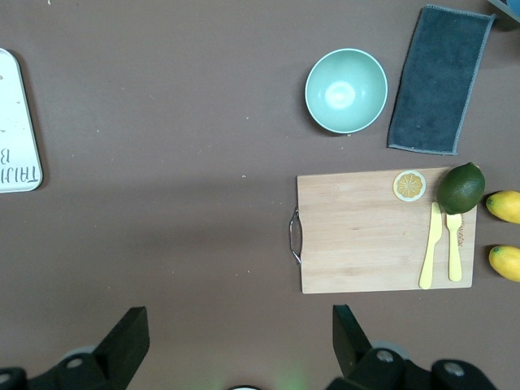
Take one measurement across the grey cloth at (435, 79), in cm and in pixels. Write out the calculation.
Real span ≈ 12.4 cm
Endpoints: (403, 70), (471, 89)
Span in pixels = √((471 − 403)² + (89 − 70)²) = 71 px
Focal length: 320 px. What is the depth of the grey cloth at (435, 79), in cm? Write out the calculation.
Depth = focal length × real span / span in pixels = 320 × 12.4 / 71 = 55.9 cm
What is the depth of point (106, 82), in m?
0.577
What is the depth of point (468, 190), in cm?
51.1
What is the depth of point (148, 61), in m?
0.566
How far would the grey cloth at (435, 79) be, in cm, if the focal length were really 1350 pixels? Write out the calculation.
Depth = focal length × real span / span in pixels = 1350 × 12.4 / 71 = 235.8 cm
